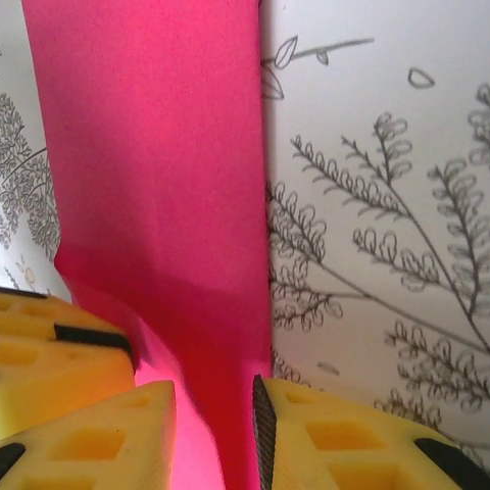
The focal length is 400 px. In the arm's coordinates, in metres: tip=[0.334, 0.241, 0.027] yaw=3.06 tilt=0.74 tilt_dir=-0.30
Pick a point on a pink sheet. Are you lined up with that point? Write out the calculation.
Pink sheet: pixel (149, 82)
Where the gripper would land if lowered straight down: (247, 373)
Offset right in the image ≈ -0.030 m
Offset up in the image ≈ 0.072 m
Image right, in the arm's axes = (cos(yaw), sin(yaw)) = (cos(3.06), sin(3.06)) = (-0.997, 0.082)
Image up, in the arm's axes = (-sin(yaw), cos(yaw)) = (-0.082, -0.997)
Move = offset right · image right + offset up · image up = -0.030 · (-0.997, 0.082) + 0.072 · (-0.082, -0.997) = (0.024, -0.074) m
Goal = tip + move = (0.334, 0.241) + (0.024, -0.074) = (0.358, 0.167) m
Distance to move = √(0.024² + (-0.074)²) = 0.078 m
Lined up (within 0.02 m)? 0.078 ≥ 0.02, so no
